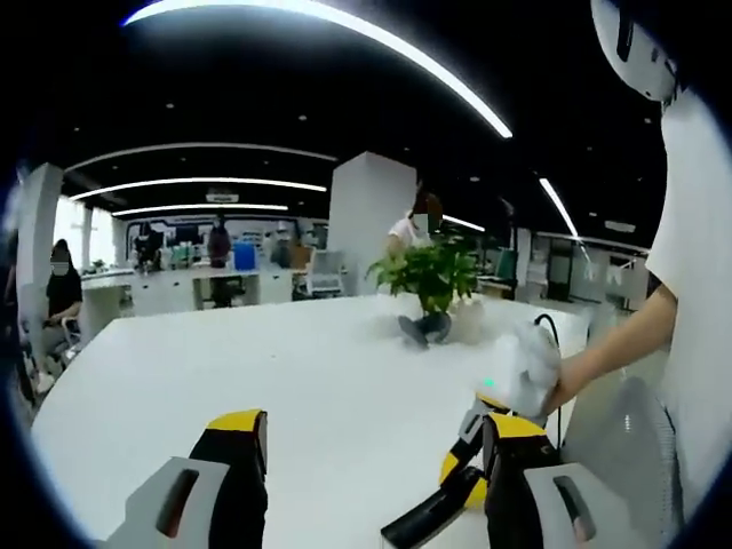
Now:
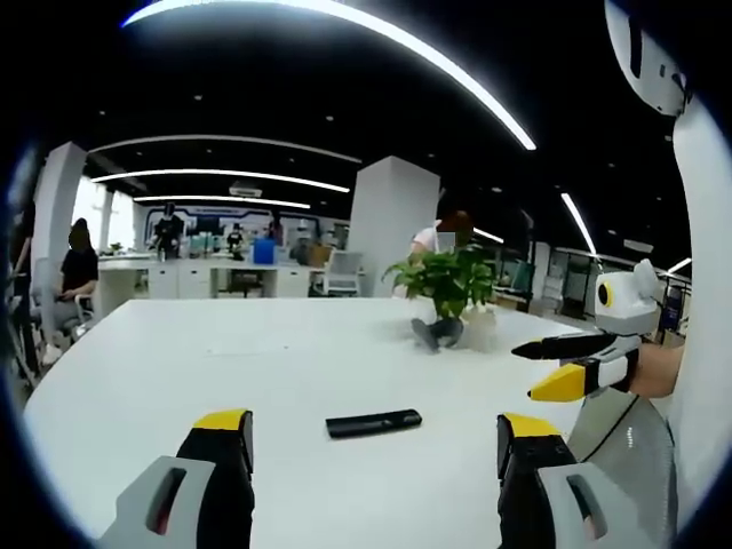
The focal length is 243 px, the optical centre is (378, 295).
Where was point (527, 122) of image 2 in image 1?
[504, 112]
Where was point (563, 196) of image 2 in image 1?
[541, 181]
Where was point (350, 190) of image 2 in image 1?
[327, 188]
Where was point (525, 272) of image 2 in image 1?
[508, 259]
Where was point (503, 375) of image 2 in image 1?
[495, 366]
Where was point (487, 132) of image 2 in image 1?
[463, 122]
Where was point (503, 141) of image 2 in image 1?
[479, 130]
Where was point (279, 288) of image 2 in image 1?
[263, 293]
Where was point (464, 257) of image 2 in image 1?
[447, 250]
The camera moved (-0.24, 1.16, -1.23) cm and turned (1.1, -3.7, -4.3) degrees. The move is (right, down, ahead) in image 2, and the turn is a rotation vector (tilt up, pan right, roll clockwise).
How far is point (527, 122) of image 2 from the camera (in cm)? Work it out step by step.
Match in image 1: (504, 112)
Lens distortion: too large to triangulate
Depth by eye ≈ 155.7 cm
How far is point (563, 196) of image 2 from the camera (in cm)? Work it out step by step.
Match in image 1: (541, 181)
Lens distortion: too large to triangulate
Depth by eye ≈ 249.4 cm
